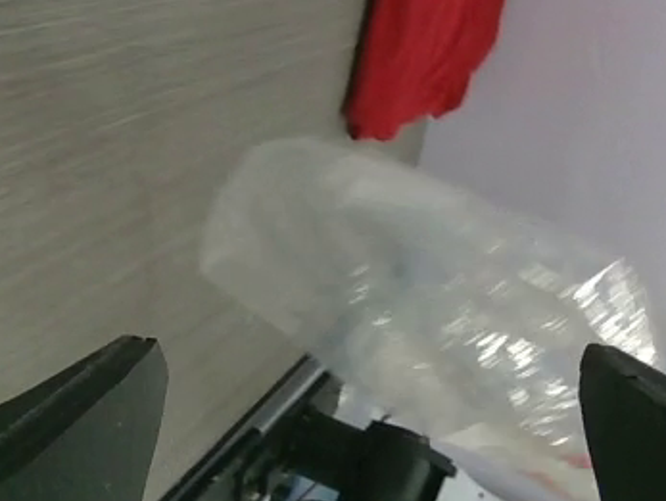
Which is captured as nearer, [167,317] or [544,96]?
[167,317]

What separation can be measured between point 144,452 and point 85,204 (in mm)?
245

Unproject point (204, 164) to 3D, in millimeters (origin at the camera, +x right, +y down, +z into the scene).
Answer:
(-74, -50, 443)

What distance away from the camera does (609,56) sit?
2.452 feet

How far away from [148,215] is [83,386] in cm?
30.7

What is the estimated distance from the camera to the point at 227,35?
422 millimetres

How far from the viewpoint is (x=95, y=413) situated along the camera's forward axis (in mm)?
112

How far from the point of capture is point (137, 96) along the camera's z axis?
0.369 metres

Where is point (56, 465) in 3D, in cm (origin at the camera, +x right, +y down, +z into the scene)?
(-3.6, 2.8, 10.0)

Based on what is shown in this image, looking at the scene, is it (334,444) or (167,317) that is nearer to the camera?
(167,317)

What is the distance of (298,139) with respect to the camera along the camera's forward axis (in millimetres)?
544

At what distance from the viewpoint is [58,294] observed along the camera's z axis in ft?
1.196

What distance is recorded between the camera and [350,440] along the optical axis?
69.1 centimetres

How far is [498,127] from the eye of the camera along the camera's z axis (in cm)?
82.4

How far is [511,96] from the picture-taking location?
0.805m

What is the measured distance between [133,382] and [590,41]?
0.725m

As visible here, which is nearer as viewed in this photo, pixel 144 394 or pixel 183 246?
pixel 144 394

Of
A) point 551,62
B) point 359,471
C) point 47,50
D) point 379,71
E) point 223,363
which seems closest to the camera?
point 47,50

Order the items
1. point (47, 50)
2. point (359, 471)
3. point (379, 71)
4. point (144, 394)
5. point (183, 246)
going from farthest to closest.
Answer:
1. point (359, 471)
2. point (379, 71)
3. point (183, 246)
4. point (47, 50)
5. point (144, 394)

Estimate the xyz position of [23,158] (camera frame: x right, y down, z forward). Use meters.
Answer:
(-0.126, -0.038, 0.318)

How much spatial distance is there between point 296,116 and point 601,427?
1.401 ft

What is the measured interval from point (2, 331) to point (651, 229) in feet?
2.192

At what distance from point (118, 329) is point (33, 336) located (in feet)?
0.212
